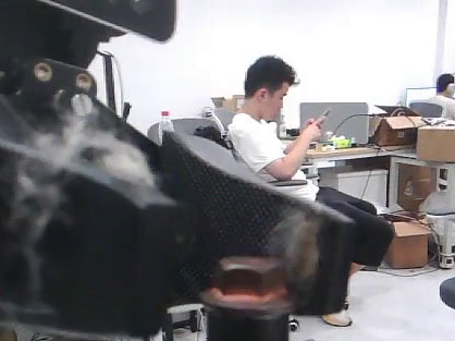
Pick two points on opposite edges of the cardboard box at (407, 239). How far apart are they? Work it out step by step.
Physical span ≈ 27.9 cm
Opposite edges: (406, 268), (409, 222)
Span in pixels = √((409 - 406)² + (268 - 222)²) = 46 px
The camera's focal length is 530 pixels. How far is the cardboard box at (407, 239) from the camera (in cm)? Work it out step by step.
Distance from the camera = focal length × physical span / span in pixels = 530 × 27.9 / 46 = 321.5 cm
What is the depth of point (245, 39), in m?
4.524
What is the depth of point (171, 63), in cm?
433.6
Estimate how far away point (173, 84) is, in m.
4.375
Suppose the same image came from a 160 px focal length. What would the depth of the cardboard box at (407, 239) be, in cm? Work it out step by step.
Distance from the camera = focal length × physical span / span in pixels = 160 × 27.9 / 46 = 97.0 cm
